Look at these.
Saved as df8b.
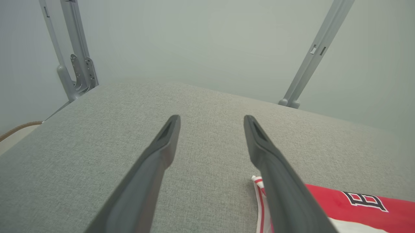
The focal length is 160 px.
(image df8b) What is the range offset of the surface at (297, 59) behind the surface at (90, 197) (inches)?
Around 18.2 in deeper.
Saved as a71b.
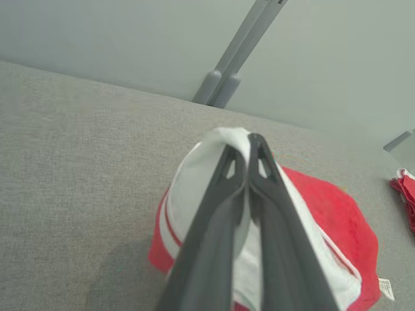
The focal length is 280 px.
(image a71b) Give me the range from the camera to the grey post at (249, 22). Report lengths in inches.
Around 24.4 in.
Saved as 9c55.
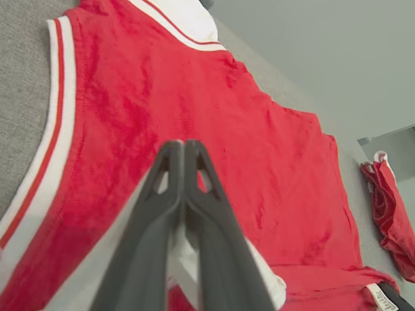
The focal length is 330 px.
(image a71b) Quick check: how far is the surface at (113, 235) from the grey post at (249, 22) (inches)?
~21.7 in
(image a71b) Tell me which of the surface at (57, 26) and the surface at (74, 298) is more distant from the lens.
The surface at (57, 26).
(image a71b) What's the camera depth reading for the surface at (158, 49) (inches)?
Roughly 25.7 in from the viewpoint.
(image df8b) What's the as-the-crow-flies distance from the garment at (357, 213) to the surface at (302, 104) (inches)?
roughly 26.1 in
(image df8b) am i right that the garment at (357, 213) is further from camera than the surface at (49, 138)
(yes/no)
No.
